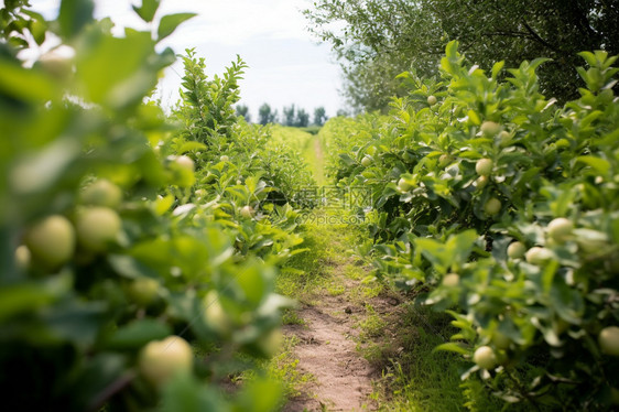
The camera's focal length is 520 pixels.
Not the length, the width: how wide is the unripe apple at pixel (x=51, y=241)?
5.8 centimeters or so.
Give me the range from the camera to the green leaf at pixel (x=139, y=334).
59.0 centimeters.
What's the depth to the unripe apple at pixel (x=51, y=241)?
The unripe apple at pixel (x=51, y=241) sits about 57.0 centimeters away.
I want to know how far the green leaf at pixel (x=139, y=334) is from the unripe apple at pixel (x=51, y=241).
roughly 14.1 centimeters
